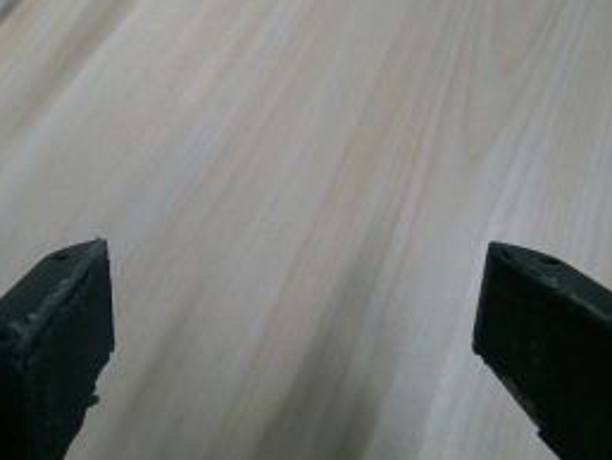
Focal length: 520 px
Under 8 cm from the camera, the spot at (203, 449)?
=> nope
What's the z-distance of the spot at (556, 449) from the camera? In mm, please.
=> 82 mm
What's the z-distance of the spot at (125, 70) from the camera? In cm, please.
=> 15.6 cm
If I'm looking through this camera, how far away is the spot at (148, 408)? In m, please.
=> 0.120 m
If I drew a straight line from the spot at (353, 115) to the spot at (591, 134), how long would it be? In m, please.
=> 0.081 m
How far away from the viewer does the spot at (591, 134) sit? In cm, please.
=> 18.2 cm
